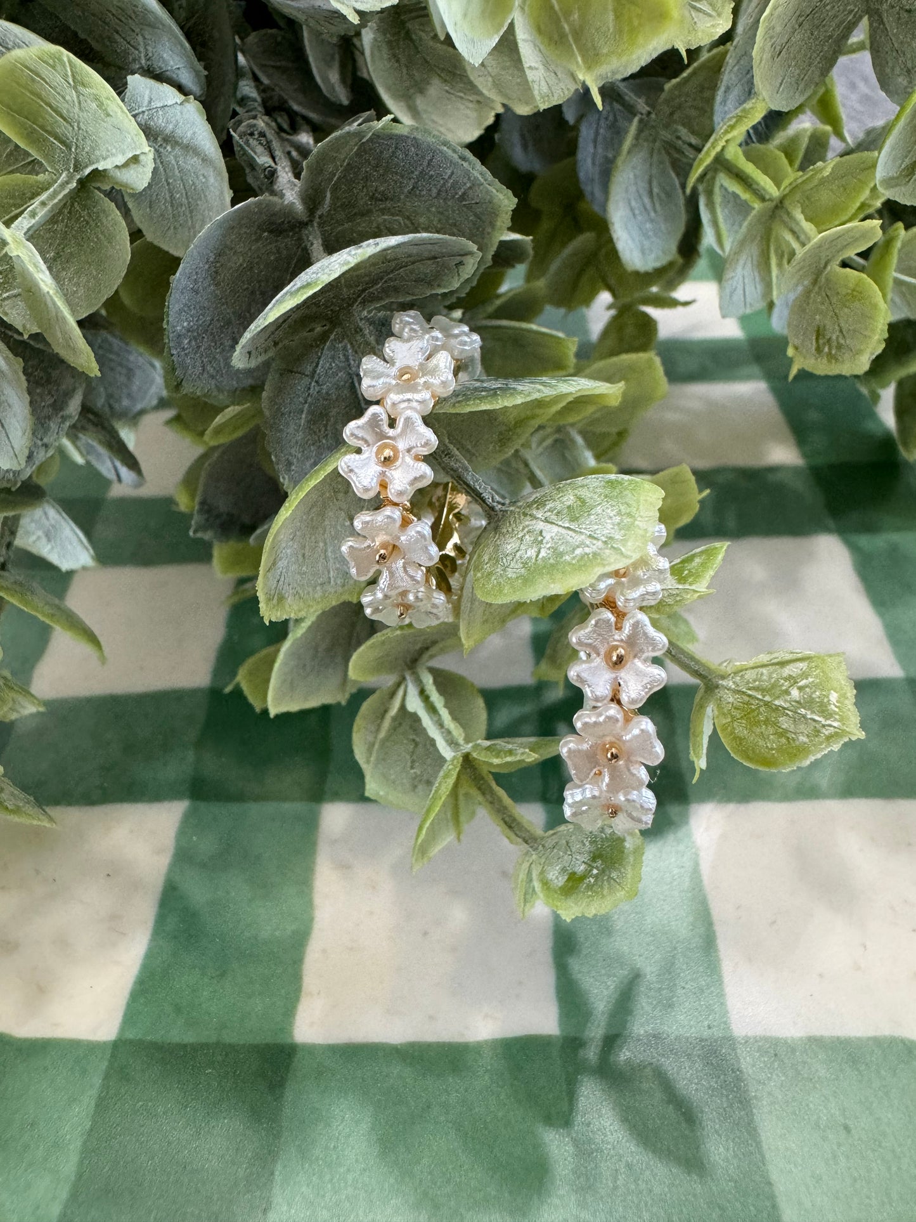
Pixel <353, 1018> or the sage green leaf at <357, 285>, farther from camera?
Pixel <353, 1018> is more distant.
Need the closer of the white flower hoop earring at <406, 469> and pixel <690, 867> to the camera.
The white flower hoop earring at <406, 469> is nearer the lens.
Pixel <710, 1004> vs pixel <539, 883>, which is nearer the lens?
I'd say pixel <539, 883>.
